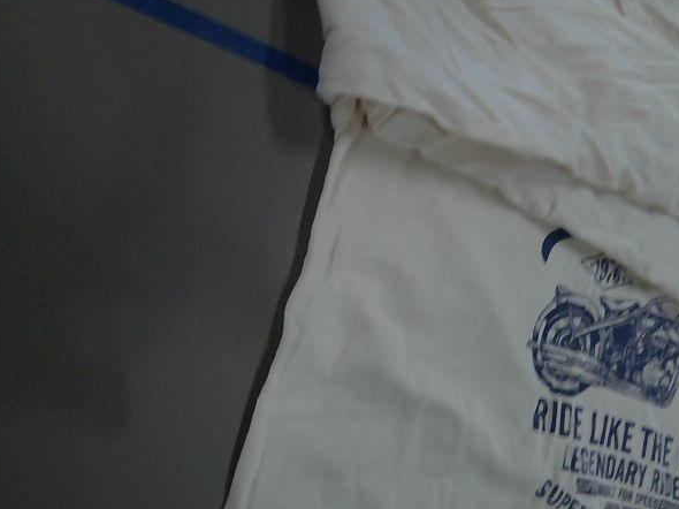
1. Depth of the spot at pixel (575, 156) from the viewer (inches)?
11.0 inches or so.
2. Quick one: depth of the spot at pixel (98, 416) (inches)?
Looks like 7.4 inches.
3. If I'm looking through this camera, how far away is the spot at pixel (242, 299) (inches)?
I'd say 8.3 inches.
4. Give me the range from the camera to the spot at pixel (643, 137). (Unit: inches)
I'd say 12.0 inches.
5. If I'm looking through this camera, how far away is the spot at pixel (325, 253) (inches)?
About 8.8 inches from the camera.
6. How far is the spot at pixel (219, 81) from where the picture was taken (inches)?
Its depth is about 8.4 inches.
